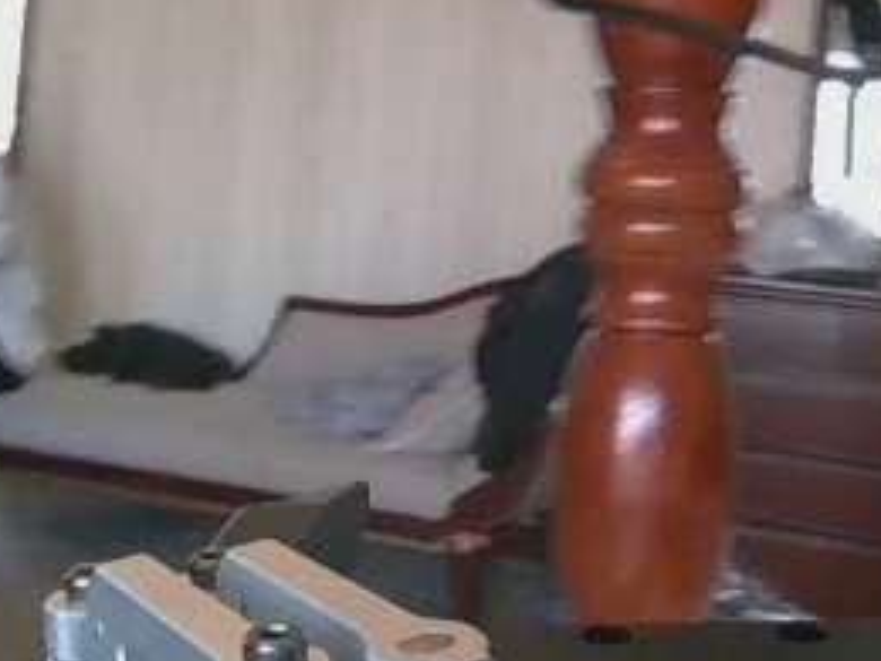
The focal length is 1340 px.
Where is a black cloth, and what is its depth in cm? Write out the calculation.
Pixel: (144, 354)
Edges: (78, 342), (238, 371)
Size in pixels = sqrt((238 - 78)**2 + (371 - 342)**2) = 163 px
Physical size ~ 46.4 cm
Distance from the camera = focal length * physical size / size in pixels = 1340 * 46.4 / 163 = 381.4 cm
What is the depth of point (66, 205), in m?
4.089
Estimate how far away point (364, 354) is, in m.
3.638
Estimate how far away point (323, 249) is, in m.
3.911
